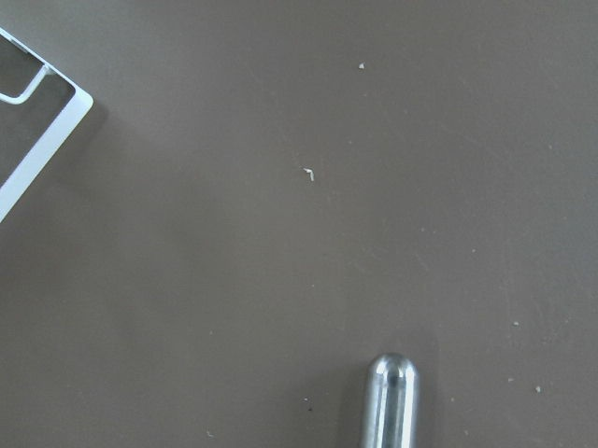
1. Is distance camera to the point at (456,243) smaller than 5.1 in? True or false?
false
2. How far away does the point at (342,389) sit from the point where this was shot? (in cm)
The depth is 20.9 cm.
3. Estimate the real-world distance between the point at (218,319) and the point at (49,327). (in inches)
About 3.6 in, straight-line.
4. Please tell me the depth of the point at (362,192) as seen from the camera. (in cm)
22.0 cm or so.
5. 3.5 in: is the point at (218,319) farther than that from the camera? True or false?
true
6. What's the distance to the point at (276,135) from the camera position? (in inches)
9.0 in.
